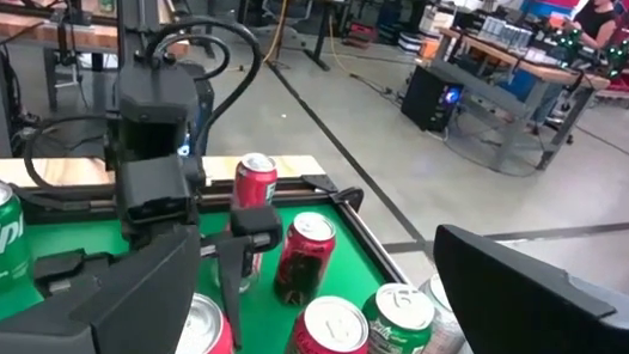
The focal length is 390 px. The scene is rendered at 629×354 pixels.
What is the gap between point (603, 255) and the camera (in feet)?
8.21

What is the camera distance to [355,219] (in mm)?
727

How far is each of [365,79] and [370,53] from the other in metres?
1.03

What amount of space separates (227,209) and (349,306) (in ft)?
1.23

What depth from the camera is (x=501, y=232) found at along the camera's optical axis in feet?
8.07

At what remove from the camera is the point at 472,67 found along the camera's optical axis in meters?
3.61

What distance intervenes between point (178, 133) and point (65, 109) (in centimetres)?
234.2

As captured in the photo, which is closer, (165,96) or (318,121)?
(165,96)

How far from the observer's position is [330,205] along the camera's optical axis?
0.76 metres

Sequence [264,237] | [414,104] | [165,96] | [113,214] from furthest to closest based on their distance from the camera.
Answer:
1. [414,104]
2. [113,214]
3. [264,237]
4. [165,96]

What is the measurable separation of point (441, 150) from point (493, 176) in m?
0.45

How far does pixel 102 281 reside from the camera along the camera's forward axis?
69mm

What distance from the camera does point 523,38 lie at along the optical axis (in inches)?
125.18

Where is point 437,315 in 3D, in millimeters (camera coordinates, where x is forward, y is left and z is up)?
(372, -114, -130)

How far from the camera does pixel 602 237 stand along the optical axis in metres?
2.69

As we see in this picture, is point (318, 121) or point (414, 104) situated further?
point (414, 104)

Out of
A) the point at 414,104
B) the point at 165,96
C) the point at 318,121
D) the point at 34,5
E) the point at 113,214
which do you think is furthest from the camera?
the point at 414,104

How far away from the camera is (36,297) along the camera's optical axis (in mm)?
442

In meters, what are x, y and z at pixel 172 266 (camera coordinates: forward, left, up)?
(0.083, 0.031, -0.019)

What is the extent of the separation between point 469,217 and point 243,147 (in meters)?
1.53

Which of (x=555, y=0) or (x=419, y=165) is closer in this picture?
(x=419, y=165)

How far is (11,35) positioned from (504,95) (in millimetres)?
3269

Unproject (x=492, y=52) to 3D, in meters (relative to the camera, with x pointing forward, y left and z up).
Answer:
(3.191, -1.408, 0.996)
